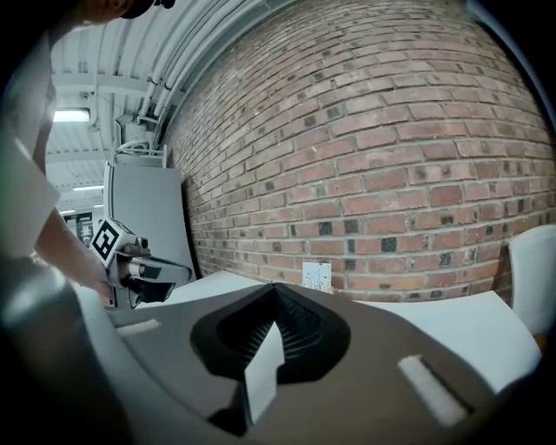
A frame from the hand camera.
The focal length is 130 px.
How far does pixel 309,265 lie from the point of view of this shot?
392 mm
How far does pixel 388,145 lie from the point of view of this shot?
257 mm
How far does pixel 243,267 lie from the point of view of this shot?
635 mm
How far does pixel 266,161 lie from the point of view of this shot?
480 mm
How far does pixel 245,141 lie from the point of view of this shot?
530 mm
How far does pixel 286,182 lie from the point of view of this shot?
446 mm
how far away is pixel 243,267 from pixel 388,145
743 mm
